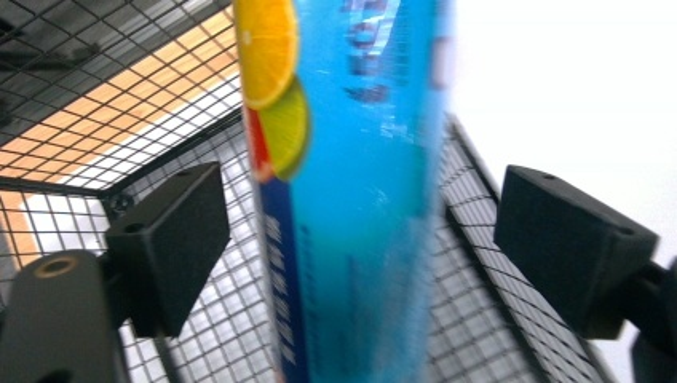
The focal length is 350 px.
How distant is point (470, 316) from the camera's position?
19.8cm

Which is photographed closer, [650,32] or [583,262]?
[583,262]

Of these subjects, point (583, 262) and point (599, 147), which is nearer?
point (583, 262)

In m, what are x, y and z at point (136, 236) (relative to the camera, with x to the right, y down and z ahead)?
(-0.038, 0.008, 0.064)

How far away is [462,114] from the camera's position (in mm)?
212

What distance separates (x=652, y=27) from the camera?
0.202 m

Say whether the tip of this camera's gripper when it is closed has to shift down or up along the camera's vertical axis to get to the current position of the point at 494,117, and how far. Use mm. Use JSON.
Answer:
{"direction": "up", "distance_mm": 40}

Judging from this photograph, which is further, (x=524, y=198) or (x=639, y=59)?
(x=639, y=59)

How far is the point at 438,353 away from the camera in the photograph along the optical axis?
0.648ft

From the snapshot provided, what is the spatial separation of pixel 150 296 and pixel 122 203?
0.671 ft

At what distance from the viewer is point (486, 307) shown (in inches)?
7.79

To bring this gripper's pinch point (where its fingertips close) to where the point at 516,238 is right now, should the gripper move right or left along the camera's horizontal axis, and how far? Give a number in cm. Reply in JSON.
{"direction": "right", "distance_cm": 4.2}

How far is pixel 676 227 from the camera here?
190 millimetres

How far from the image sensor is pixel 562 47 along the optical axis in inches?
8.18

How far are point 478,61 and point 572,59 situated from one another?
0.054m

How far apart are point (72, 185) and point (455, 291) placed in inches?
9.79

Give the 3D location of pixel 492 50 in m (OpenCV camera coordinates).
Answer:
(0.095, -0.088, 0.213)

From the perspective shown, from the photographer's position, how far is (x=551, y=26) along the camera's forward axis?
0.210 metres

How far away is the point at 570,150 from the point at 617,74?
0.053 metres

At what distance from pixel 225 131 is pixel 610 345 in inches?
10.23

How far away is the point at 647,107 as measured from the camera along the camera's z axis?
198 mm

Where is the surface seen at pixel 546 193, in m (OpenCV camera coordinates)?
(0.048, 0.000, 0.080)

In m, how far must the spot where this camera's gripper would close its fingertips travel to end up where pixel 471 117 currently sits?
0.134

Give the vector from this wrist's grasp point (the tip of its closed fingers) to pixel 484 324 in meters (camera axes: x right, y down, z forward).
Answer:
(0.078, 0.080, 0.089)

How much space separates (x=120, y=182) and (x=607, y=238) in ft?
0.867
